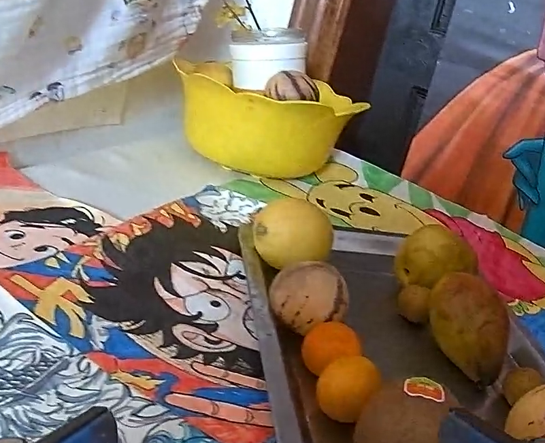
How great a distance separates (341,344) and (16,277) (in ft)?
0.625

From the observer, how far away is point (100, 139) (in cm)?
52.1

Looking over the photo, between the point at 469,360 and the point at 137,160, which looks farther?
the point at 137,160

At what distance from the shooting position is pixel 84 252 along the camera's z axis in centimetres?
32.5

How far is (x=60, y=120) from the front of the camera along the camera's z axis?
45.8cm

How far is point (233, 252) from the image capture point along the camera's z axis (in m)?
0.382

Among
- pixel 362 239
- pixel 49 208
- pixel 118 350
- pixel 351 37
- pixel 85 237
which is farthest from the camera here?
pixel 351 37

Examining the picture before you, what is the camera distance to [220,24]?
603 millimetres

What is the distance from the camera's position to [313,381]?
0.853ft

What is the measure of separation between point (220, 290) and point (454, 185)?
63.1 centimetres

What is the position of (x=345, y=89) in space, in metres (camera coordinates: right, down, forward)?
(0.112, -0.207, 0.765)

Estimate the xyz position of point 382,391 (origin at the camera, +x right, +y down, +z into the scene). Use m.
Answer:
(0.047, 0.072, 0.204)

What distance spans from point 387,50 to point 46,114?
1.950 feet

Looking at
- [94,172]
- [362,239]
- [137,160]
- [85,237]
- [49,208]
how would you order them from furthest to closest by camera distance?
1. [137,160]
2. [94,172]
3. [362,239]
4. [49,208]
5. [85,237]

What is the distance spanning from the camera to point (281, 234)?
34.3 centimetres

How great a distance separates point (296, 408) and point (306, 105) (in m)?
0.314

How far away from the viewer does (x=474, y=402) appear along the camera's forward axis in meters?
0.269

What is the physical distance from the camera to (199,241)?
381mm

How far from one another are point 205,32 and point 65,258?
1.281 feet

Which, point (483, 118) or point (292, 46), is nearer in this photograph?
point (292, 46)

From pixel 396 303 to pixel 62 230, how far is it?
25.1 cm

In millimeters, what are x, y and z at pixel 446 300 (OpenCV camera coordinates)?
(109, 48, 302)
